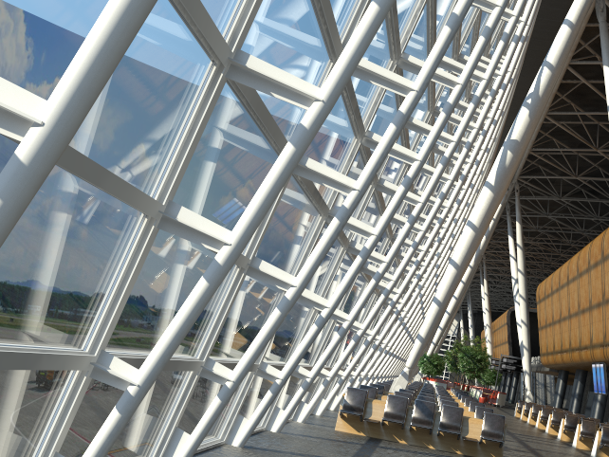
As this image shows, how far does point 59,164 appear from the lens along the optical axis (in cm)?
434

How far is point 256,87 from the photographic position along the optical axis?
5.89 meters

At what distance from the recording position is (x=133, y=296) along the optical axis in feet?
20.1

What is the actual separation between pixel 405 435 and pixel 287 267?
6413 millimetres

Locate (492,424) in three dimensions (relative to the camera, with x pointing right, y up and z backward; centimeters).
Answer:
(357, -369, -1538)

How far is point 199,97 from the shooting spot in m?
5.88

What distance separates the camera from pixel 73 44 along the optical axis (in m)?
4.22

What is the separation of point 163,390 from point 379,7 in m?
3.94

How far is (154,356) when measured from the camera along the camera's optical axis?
5632 millimetres

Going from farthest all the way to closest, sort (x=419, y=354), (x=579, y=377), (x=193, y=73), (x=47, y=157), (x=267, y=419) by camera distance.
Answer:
(x=579, y=377)
(x=419, y=354)
(x=267, y=419)
(x=193, y=73)
(x=47, y=157)

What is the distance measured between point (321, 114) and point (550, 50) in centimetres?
1817

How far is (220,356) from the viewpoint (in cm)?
918

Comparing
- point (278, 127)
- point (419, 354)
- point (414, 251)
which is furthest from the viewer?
point (419, 354)

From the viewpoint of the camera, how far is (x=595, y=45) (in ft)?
124

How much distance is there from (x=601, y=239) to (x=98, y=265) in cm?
2939

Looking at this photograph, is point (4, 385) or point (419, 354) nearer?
point (4, 385)

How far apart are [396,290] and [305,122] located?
13.6 meters

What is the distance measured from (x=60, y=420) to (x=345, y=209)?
369cm

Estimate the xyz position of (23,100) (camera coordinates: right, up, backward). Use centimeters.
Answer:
(-98, 43, -314)

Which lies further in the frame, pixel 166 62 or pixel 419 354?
pixel 419 354

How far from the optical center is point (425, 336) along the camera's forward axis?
23.2 m

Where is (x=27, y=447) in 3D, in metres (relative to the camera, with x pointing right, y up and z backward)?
(-1.80, -1.42, -5.42)
